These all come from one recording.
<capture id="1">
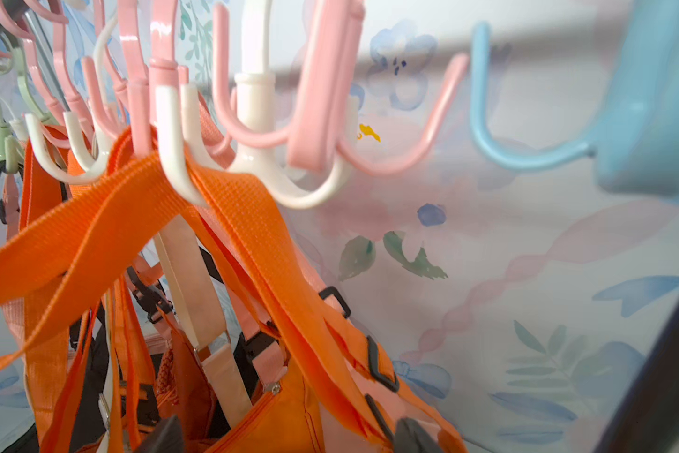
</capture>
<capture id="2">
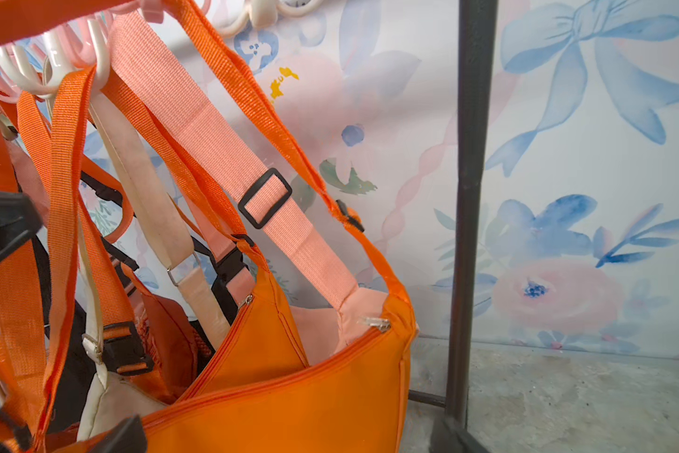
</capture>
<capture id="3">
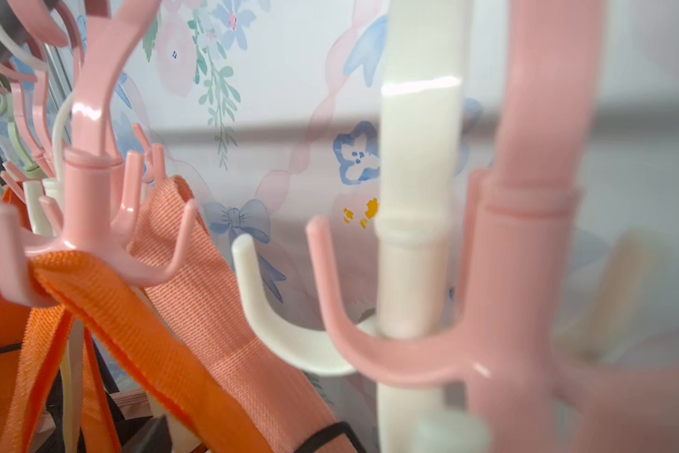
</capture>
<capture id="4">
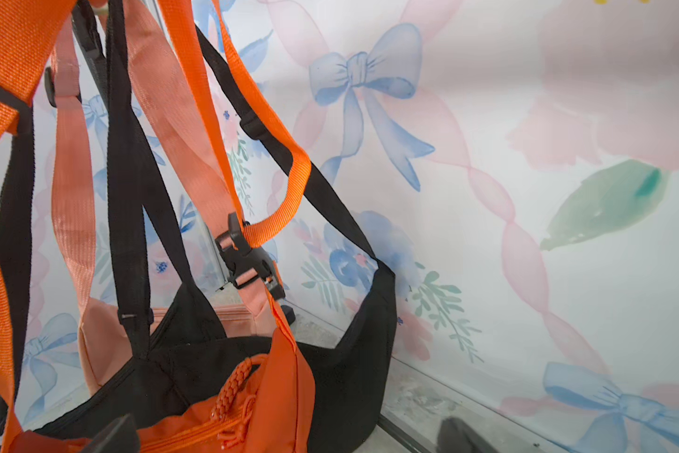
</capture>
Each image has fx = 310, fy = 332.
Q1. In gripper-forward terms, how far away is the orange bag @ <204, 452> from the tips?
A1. Approximately 11.7 cm

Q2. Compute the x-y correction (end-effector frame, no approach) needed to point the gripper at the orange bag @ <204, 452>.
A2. Left by 8.1 cm and down by 18.6 cm

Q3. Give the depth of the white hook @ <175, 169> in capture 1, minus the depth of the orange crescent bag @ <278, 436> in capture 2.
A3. -18.7 cm

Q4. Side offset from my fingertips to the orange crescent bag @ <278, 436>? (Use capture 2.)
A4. Left by 1.6 cm

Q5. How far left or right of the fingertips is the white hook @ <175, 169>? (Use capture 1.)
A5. Left by 3.8 cm

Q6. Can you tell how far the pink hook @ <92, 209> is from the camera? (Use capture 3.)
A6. Approximately 9.3 cm

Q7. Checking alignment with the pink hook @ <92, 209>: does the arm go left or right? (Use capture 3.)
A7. Left

